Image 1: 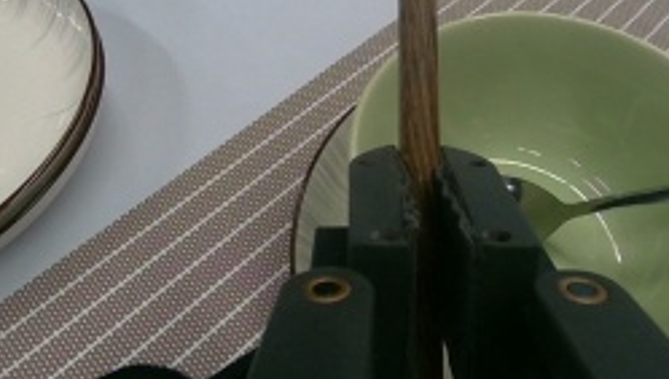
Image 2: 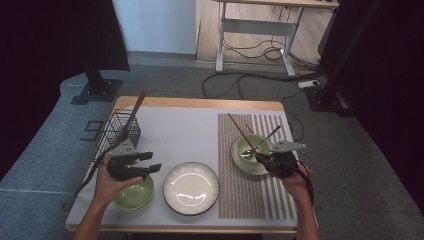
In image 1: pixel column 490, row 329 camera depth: 7.6 centimetres
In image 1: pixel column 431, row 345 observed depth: 8.9 centimetres
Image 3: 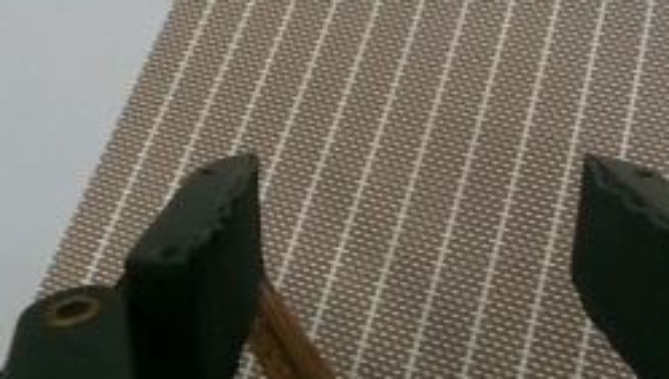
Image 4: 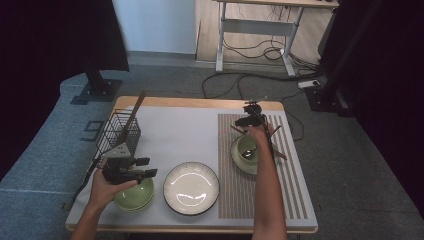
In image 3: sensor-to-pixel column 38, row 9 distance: 19.2 centimetres
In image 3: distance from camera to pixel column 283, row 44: 17.3 centimetres
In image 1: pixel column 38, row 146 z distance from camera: 23.7 centimetres
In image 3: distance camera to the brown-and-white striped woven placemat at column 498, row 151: 15.4 centimetres
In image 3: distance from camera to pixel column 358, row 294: 14.9 centimetres
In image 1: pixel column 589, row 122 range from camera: 20.9 centimetres
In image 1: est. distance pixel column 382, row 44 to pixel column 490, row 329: 23.4 centimetres
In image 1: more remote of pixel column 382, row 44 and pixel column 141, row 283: Pixel column 382, row 44
